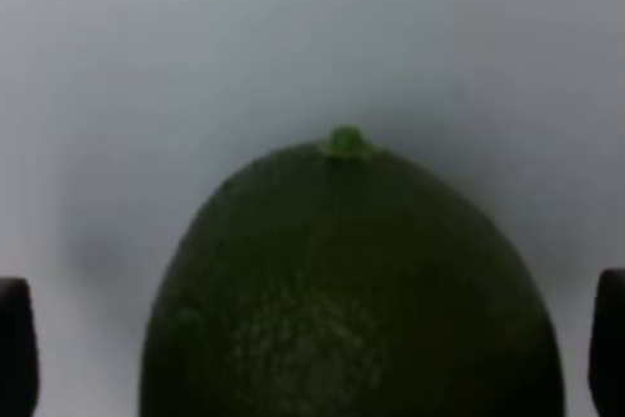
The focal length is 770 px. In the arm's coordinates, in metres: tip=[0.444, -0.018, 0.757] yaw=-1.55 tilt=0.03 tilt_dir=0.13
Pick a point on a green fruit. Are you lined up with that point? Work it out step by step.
Green fruit: pixel (348, 299)
Spot straight below the gripper: (302, 221)
Offset right in the image: about 0.002 m
Offset up in the image: about 0.019 m (as if seen from straight overhead; perspective puts the point's pixel below the landing spot)
Image right, in the arm's axes = (cos(yaw), sin(yaw)) = (cos(-1.55), sin(-1.55)) = (0.021, -1.000)
Image up, in the arm's axes = (-sin(yaw), cos(yaw)) = (1.000, 0.021)
Move = offset right * image right + offset up * image up = 0.002 * (0.021, -1.000) + 0.019 * (1.000, 0.021) = (0.019, -0.002) m
New position = tip + move = (0.444, -0.018) + (0.019, -0.002) = (0.463, -0.020) m
Length of the move = sqrt(0.019^2 + (-0.002)^2) = 0.019 m
Lined up (within 0.02 m)? 0.019 < 0.02, so yes
